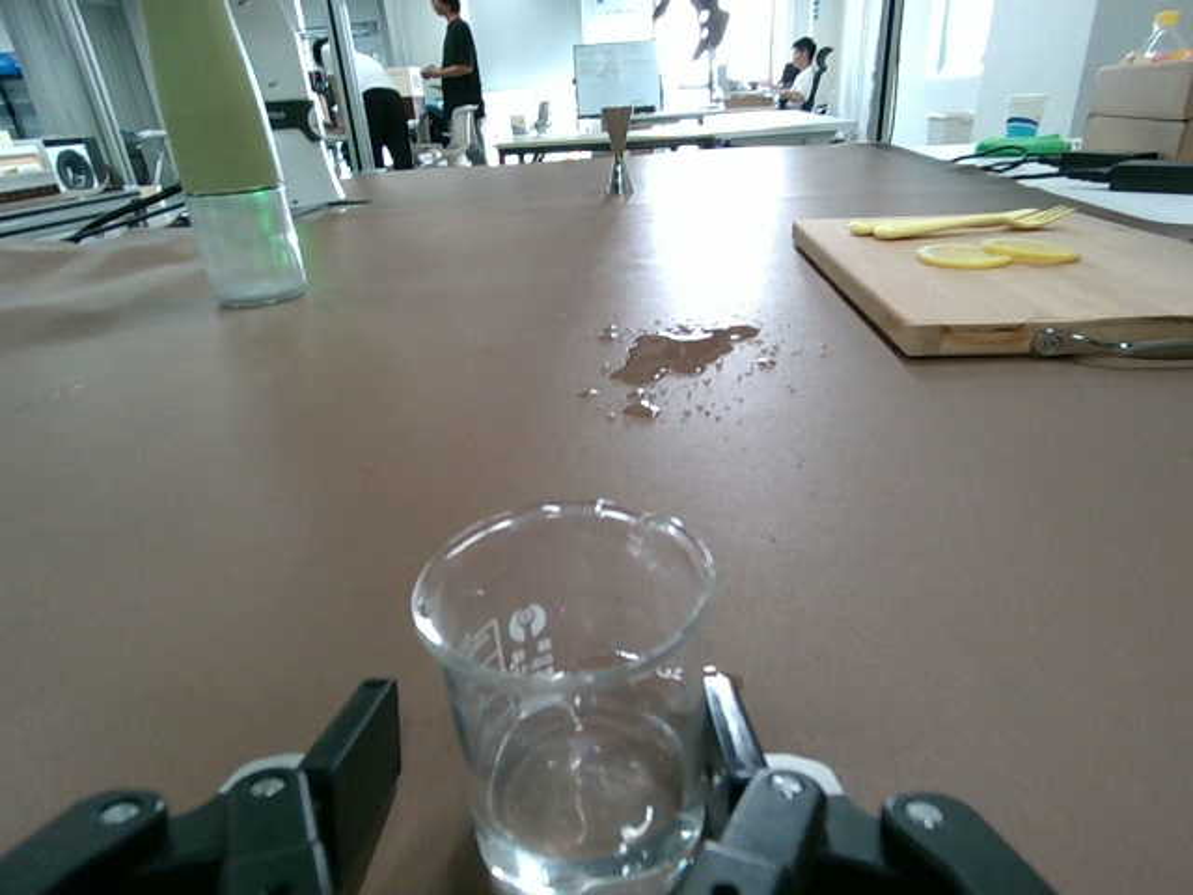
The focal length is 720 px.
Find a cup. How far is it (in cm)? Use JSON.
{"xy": [562, 614], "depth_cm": 16.0}
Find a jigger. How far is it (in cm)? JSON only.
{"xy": [616, 116], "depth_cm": 101.4}
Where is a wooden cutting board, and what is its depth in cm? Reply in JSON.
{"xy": [1128, 289], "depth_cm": 39.4}
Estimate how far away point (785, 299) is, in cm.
48.3
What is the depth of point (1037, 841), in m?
0.133
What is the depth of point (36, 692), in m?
0.184
